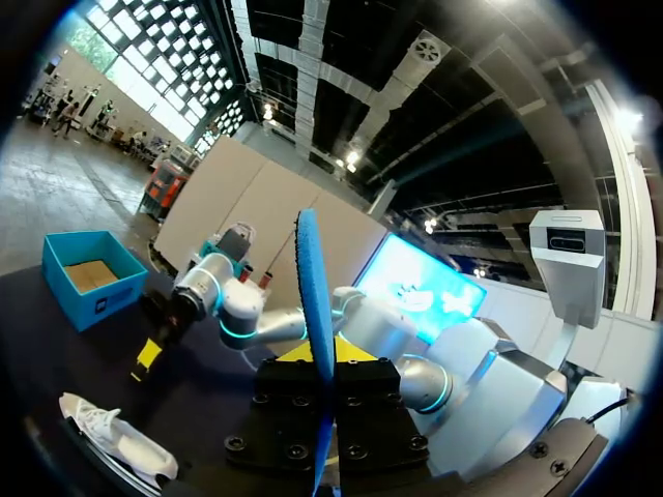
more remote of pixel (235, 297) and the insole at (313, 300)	Pixel (235, 297).
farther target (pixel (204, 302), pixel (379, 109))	Pixel (379, 109).
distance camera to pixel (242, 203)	7.4 feet.
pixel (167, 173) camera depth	10.3 feet.
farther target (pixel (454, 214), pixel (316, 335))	Pixel (454, 214).
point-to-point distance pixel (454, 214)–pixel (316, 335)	24.6 feet.
